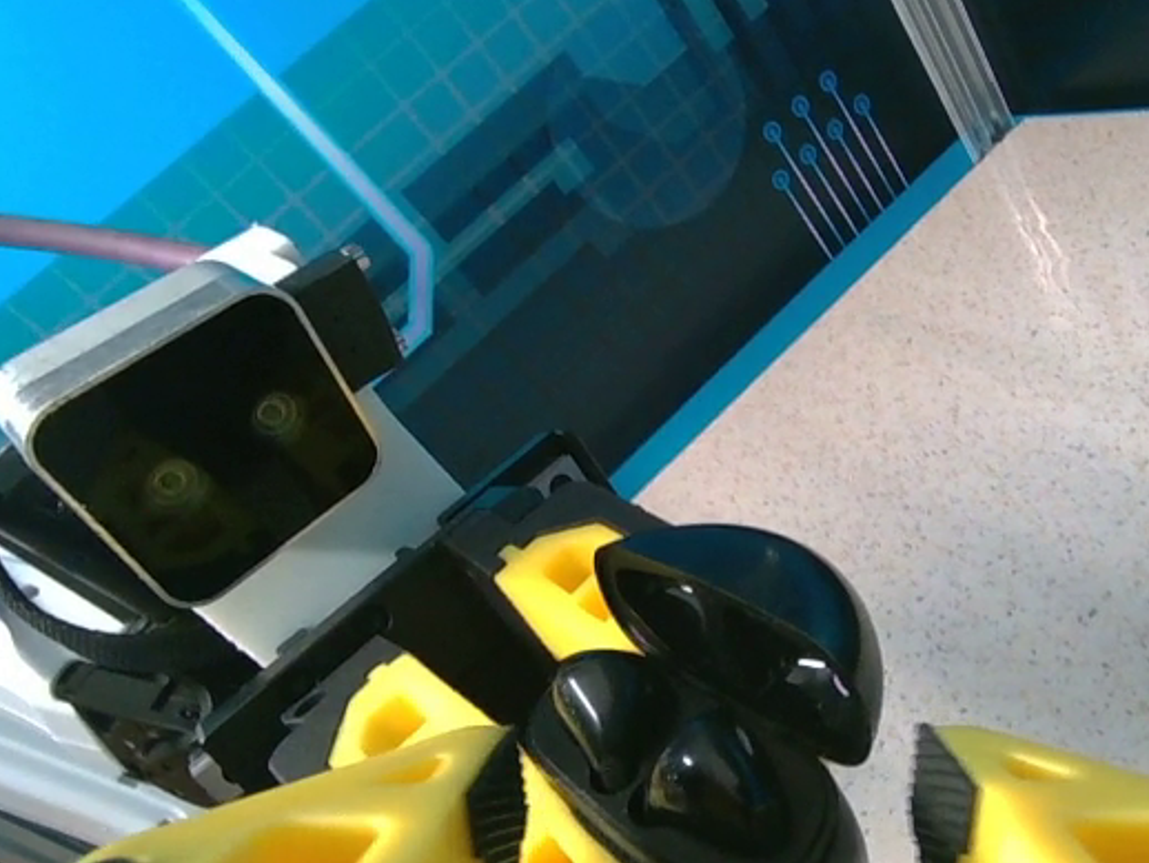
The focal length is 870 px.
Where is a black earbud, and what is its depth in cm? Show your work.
Position in the image: (615, 704)
Edge pixels: (589, 653), (644, 764)
Apparent size = sqrt((644 - 589)**2 + (764 - 653)**2) = 124 px
True size ~ 1.5 cm
Distance = focal length * true size / apparent size = 870 * 1.5 / 124 = 10.5 cm
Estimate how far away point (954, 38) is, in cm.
81.9
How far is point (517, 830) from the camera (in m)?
0.09
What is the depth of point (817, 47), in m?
0.79
